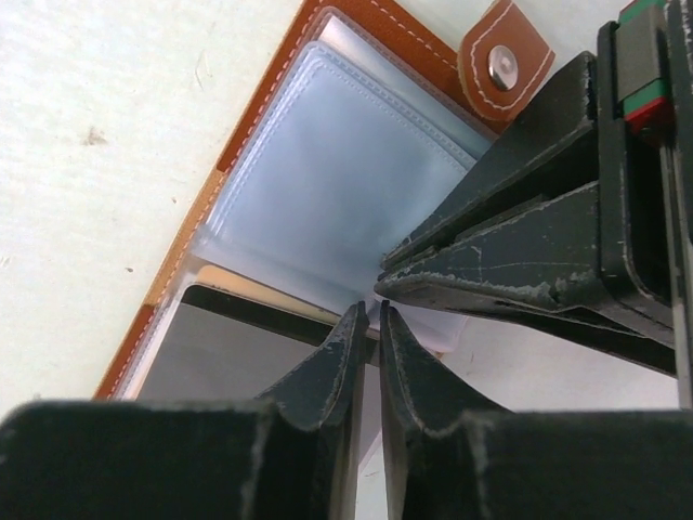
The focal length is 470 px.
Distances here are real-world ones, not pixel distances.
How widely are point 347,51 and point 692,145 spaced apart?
3.29 inches

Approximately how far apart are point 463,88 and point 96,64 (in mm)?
86

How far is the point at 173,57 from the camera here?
0.110 m

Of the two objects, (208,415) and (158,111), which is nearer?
(208,415)

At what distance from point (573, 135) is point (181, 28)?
0.291ft

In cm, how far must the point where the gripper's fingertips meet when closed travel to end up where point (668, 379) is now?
19.1

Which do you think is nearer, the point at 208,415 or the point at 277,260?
the point at 208,415

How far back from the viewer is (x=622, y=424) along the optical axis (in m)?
0.031

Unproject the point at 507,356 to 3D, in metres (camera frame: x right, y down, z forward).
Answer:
(0.068, 0.041, 0.192)

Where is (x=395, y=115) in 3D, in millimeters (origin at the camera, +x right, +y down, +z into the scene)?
(14, -41, 130)

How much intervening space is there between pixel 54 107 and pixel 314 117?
60 millimetres

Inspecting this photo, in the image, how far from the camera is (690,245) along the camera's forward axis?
0.062 metres

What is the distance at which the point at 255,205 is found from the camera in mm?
131

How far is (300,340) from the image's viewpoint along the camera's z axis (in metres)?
0.156

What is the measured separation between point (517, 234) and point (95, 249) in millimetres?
107

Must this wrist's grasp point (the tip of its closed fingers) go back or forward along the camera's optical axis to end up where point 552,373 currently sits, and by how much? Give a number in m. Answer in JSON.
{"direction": "forward", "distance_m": 0.056}

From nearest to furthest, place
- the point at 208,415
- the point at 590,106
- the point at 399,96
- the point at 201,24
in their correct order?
the point at 208,415, the point at 590,106, the point at 201,24, the point at 399,96

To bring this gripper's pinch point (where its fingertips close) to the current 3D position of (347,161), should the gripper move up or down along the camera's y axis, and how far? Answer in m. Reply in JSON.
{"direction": "up", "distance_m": 0.045}

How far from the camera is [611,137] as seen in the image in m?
0.077

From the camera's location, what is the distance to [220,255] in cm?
13.5

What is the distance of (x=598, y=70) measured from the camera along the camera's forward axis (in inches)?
3.48

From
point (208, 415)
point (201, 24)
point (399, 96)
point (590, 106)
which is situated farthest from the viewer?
point (399, 96)

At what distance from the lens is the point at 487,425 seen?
0.031 metres

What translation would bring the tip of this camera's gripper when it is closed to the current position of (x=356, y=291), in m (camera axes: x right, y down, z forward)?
(-0.004, -0.007, 0.002)

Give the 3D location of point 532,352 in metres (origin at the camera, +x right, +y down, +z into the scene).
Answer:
(0.080, 0.040, 0.195)

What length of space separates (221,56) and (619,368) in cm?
21.9
